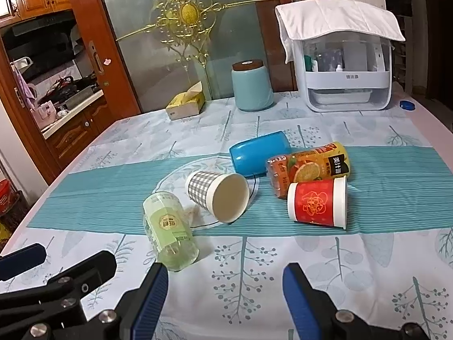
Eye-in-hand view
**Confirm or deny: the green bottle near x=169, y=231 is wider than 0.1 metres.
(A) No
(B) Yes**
(A) No

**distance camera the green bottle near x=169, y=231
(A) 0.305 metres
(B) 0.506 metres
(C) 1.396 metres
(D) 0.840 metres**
(A) 0.305 metres

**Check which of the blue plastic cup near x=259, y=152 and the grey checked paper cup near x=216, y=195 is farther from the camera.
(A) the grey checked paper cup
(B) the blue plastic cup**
(B) the blue plastic cup

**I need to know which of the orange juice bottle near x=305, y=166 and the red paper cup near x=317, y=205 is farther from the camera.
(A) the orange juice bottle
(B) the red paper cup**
(A) the orange juice bottle

